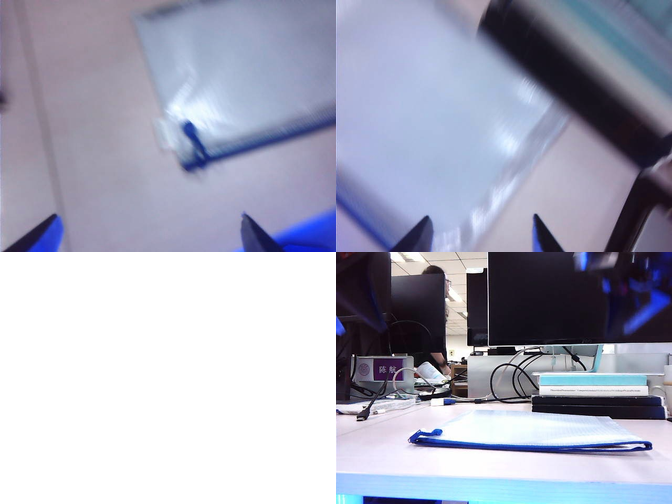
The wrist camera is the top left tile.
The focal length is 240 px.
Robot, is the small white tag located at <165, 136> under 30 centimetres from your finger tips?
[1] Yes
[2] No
1
